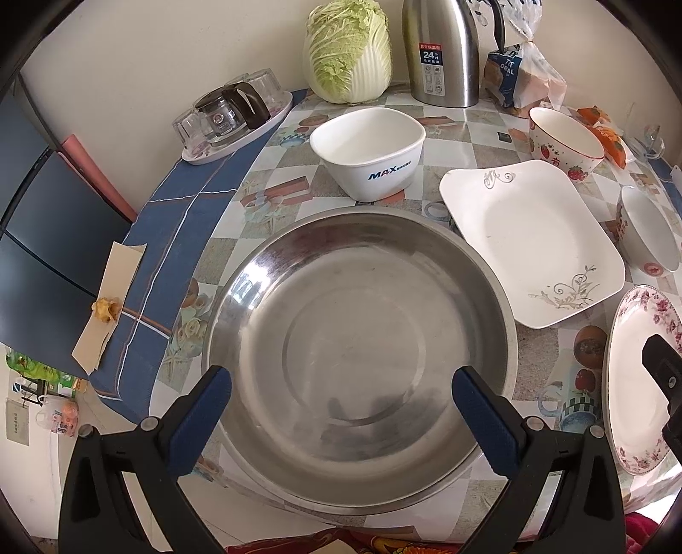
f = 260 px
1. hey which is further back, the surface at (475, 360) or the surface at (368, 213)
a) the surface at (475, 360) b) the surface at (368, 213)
b)
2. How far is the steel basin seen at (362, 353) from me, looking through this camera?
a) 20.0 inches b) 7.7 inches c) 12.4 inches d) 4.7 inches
b)
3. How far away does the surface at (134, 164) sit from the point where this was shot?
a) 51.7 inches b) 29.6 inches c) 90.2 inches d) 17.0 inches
b)
